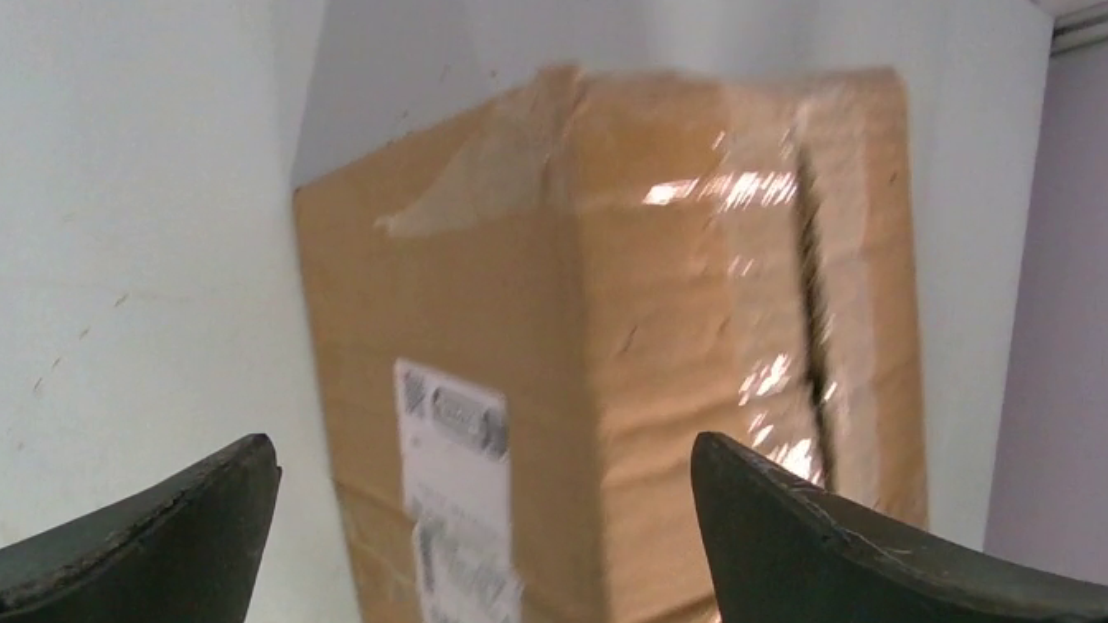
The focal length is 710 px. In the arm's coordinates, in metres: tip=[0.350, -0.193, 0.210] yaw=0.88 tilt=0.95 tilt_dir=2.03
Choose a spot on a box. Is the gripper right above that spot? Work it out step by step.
Box: at (612, 264)
Where the gripper would land: (265, 387)
Error right in the picture: about 0.032 m
Error up in the picture: about 0.040 m
Picture right, in the arm's axes = (cos(yaw), sin(yaw)) = (cos(0.88), sin(0.88)) = (0.637, 0.771)
Picture up, in the arm's axes = (-sin(yaw), cos(yaw)) = (-0.771, 0.637)
Move = error right * picture right + error up * picture up = 0.032 * (0.637, 0.771) + 0.040 * (-0.771, 0.637) = (-0.010, 0.050) m
New position = tip + move = (0.350, -0.193) + (-0.010, 0.050) = (0.340, -0.143) m
Length of the move = sqrt((-0.010)^2 + 0.050^2) = 0.051 m
Lined up (within 0.02 m)? 0.051 >= 0.02, so no
